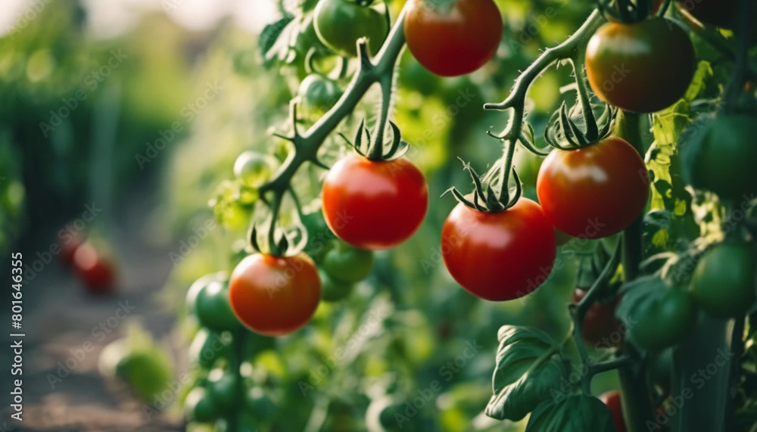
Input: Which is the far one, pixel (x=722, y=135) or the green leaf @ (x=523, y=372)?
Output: The green leaf @ (x=523, y=372)
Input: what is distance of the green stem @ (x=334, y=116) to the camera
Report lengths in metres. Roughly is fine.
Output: 0.65 metres
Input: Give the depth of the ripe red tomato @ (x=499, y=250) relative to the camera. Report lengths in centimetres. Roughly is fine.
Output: 57 centimetres
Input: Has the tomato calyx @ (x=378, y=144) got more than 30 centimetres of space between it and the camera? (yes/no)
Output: Yes
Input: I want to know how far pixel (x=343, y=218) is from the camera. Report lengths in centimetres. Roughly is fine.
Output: 63 centimetres
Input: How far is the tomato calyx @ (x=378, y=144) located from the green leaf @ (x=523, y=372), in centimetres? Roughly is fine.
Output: 16 centimetres
